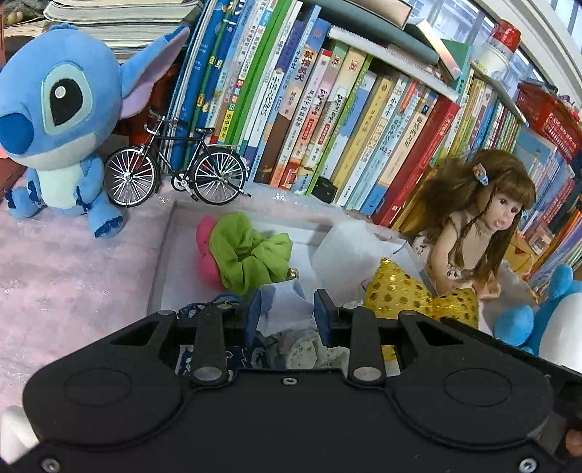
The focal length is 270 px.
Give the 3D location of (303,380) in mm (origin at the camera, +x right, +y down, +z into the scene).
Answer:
(3, 36, 58)

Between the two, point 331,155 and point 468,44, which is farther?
point 468,44

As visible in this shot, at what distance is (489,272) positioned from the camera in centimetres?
35.5

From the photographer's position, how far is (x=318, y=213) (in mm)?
384

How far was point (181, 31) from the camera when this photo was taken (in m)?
0.176

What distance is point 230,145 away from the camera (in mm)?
307

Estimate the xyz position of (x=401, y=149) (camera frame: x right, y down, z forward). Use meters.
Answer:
(0.166, -0.120, 0.369)

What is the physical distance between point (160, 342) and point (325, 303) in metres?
0.070

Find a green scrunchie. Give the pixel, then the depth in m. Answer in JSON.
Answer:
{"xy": [251, 254], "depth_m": 0.221}

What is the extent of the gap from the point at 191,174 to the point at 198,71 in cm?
12.1

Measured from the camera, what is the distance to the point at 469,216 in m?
0.316

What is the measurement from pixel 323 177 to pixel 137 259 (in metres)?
0.292

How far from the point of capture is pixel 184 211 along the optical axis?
255mm

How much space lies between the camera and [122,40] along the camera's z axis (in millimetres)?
181

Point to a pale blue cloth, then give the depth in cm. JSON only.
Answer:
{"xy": [285, 309], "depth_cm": 13.7}

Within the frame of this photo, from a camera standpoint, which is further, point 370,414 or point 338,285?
point 338,285

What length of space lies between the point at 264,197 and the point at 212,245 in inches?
5.90

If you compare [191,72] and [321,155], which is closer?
[191,72]

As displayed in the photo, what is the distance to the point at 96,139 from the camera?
0.564 ft
